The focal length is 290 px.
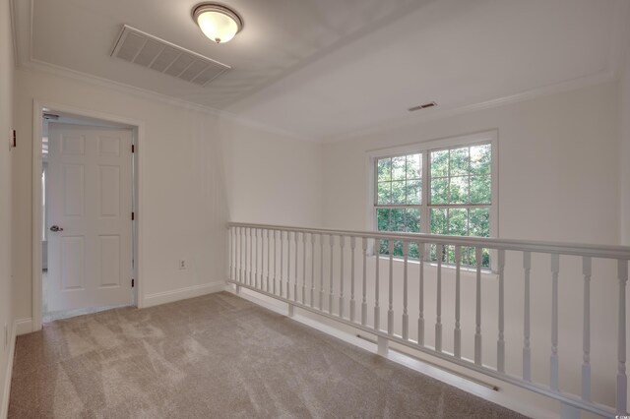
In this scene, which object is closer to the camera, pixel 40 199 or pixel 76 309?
pixel 40 199

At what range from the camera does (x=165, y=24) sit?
6.60ft

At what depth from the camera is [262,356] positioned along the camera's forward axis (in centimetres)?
210

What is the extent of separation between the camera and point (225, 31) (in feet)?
6.35

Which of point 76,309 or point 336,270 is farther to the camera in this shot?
point 336,270

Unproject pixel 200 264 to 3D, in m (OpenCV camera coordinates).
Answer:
(-1.41, 0.67, 3.56)

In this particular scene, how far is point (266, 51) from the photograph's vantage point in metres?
2.38

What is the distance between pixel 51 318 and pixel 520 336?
15.5 ft

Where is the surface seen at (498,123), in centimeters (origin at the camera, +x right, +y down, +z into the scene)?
(207, -97, 327)

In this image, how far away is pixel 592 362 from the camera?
264 centimetres

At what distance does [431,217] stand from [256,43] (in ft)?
9.81

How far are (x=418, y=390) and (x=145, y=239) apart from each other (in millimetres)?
2931

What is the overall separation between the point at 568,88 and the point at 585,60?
437 mm

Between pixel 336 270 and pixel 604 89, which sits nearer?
pixel 604 89

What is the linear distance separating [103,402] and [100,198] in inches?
86.3

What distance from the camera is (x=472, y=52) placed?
2344mm

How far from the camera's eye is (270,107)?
12.0 feet

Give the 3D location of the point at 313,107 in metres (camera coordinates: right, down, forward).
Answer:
(-0.02, -1.28, 3.65)

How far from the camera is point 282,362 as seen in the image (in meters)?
2.03

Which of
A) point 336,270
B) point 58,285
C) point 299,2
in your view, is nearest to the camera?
point 299,2

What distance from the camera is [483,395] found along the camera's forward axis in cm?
167

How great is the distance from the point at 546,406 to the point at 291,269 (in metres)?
3.37

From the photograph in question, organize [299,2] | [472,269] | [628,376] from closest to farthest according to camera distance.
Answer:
[299,2] < [628,376] < [472,269]
